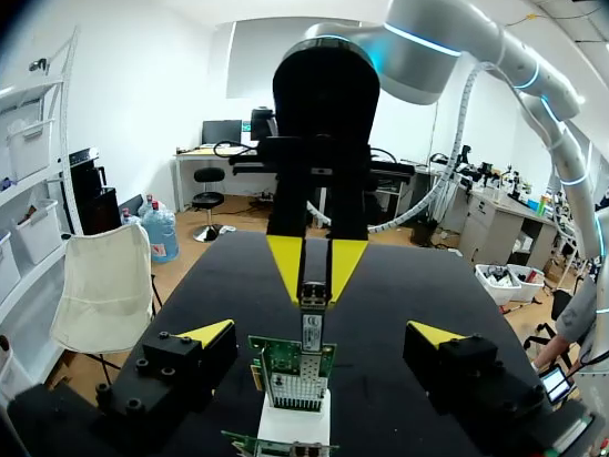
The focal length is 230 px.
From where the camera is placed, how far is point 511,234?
137.3 centimetres

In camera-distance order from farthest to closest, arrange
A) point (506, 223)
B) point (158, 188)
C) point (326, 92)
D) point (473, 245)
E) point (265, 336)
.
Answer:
point (158, 188) → point (473, 245) → point (506, 223) → point (265, 336) → point (326, 92)

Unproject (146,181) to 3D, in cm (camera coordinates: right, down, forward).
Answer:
(-166.8, -51.2, 202.4)

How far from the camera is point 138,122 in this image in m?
1.681

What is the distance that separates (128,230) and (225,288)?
803mm

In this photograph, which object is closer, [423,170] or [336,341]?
[336,341]

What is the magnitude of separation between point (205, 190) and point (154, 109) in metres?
1.254

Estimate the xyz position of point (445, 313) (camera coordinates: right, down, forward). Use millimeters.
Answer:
(270, 162, 369)

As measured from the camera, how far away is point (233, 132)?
2800 millimetres

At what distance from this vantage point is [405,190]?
2630 mm

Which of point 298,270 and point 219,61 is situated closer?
point 298,270

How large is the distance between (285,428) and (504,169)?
364.0 cm

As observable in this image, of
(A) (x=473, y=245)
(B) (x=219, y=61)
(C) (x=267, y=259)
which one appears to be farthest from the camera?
(B) (x=219, y=61)

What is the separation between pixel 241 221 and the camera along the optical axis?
8.337 ft

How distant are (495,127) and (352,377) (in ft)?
11.387

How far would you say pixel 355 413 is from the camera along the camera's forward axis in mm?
212

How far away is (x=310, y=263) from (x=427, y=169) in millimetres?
2268

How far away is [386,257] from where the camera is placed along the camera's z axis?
54.9cm

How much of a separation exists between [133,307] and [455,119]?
11.871ft

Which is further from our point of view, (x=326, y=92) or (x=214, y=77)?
(x=214, y=77)

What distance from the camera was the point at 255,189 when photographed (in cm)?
311.2

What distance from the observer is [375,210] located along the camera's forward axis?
2634 millimetres

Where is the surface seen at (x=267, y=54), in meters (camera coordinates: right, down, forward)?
(-0.504, -2.222, 2.356)
